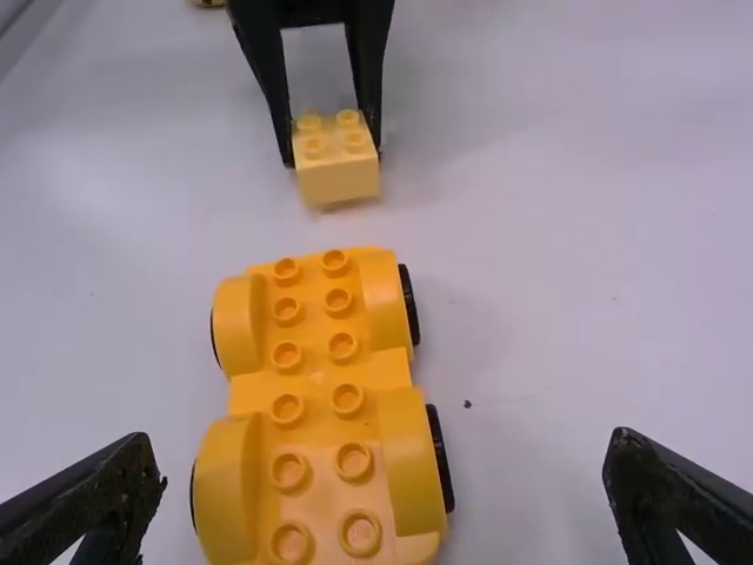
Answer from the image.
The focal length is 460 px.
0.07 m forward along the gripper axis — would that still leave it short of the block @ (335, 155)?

Yep

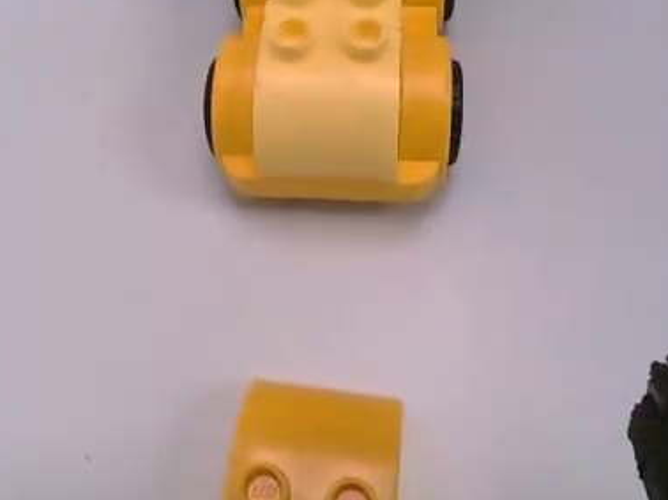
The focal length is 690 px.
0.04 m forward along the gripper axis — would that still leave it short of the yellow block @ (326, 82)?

Yep

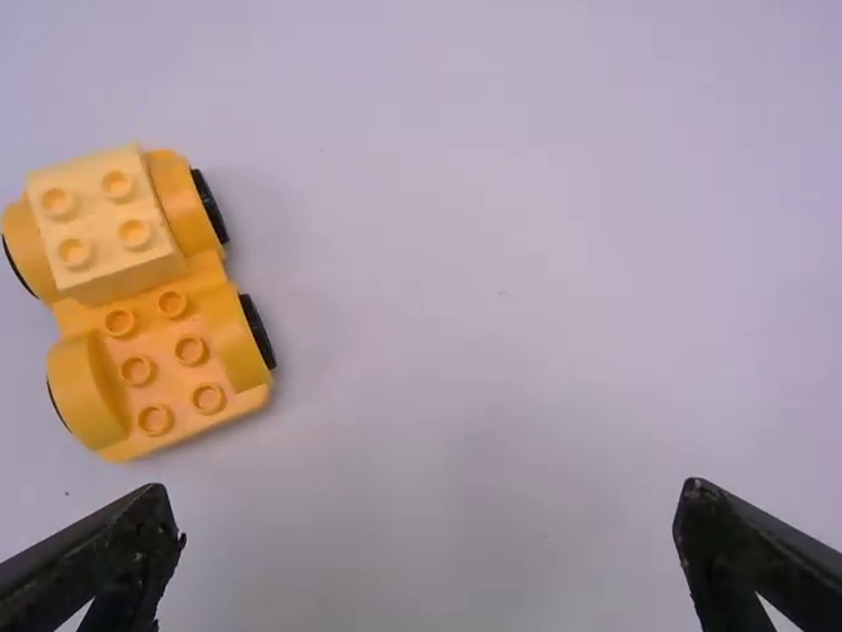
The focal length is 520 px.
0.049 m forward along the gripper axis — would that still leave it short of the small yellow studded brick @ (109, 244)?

Yep

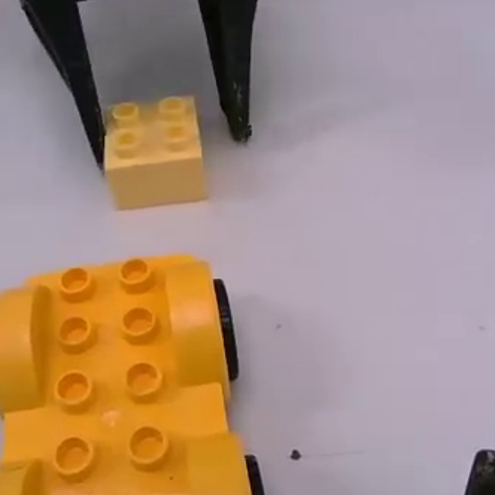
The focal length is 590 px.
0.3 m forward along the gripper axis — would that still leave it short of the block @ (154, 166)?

Nope

